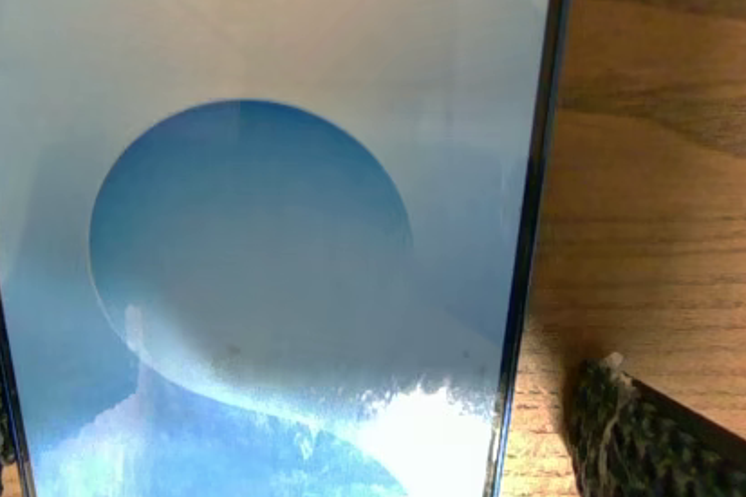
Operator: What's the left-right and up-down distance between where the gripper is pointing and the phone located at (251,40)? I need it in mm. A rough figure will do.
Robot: 6 millimeters left, 56 millimeters up
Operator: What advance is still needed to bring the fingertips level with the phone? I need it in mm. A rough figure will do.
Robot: approximately 5 millimeters
